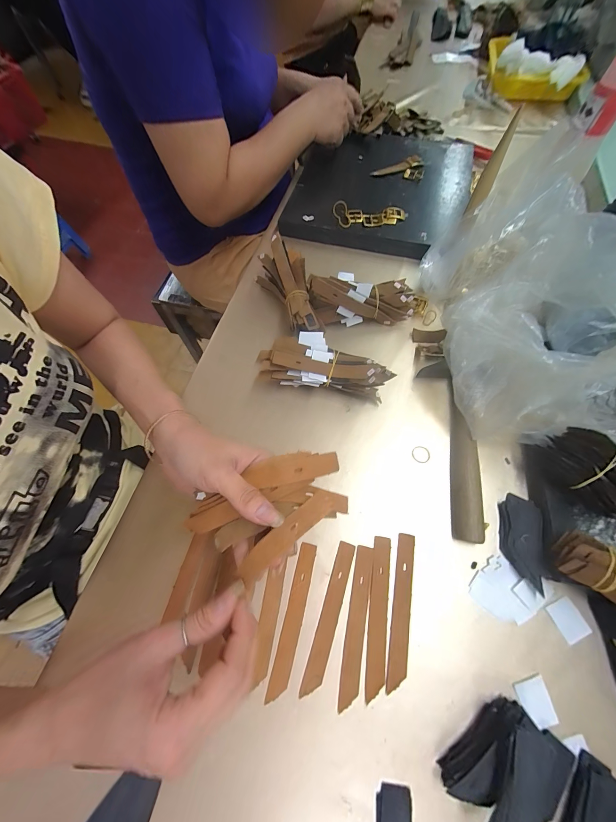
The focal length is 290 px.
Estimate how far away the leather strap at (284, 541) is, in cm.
19.7
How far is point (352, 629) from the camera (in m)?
0.261
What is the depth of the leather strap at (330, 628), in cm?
26.8
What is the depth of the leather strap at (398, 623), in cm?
26.9
